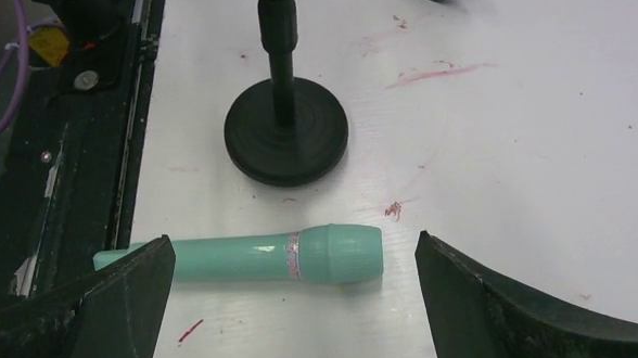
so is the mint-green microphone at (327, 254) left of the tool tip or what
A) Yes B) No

B

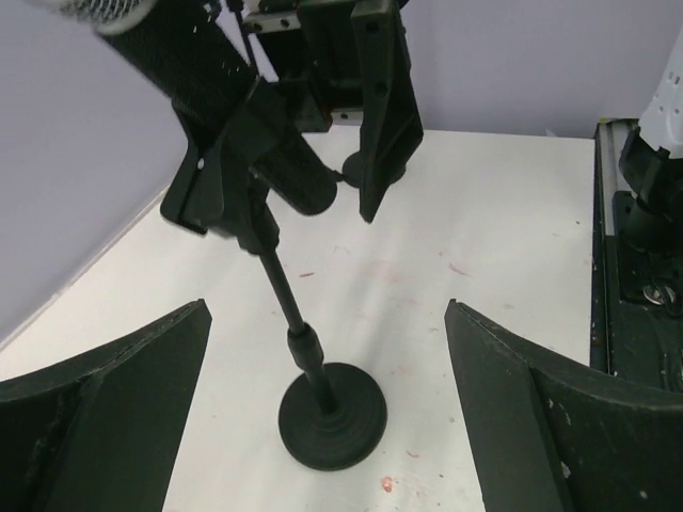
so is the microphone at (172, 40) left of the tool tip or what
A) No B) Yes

B

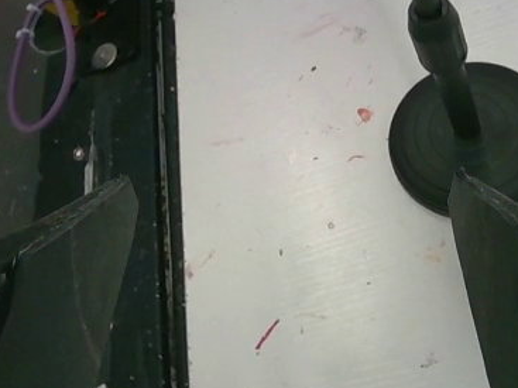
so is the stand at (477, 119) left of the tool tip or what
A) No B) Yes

A

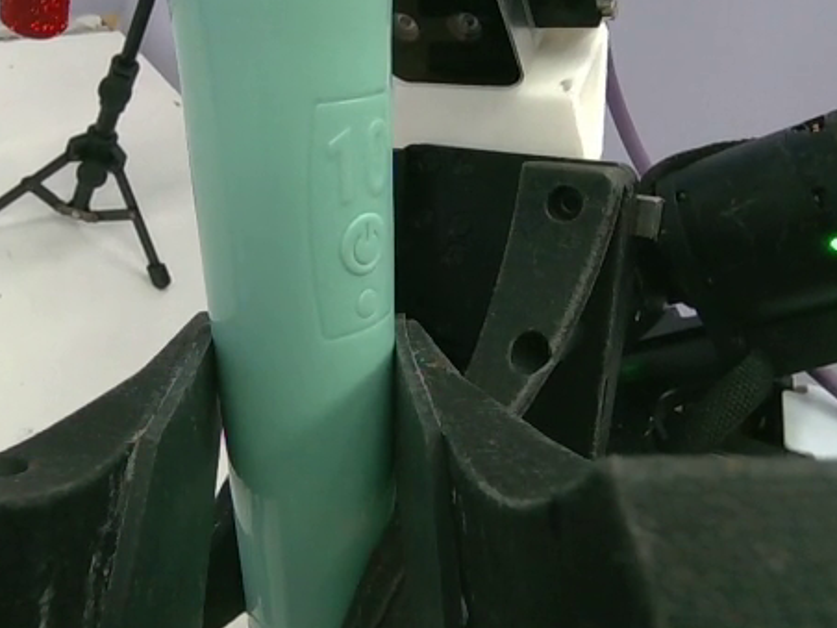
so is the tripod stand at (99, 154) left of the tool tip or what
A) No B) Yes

B

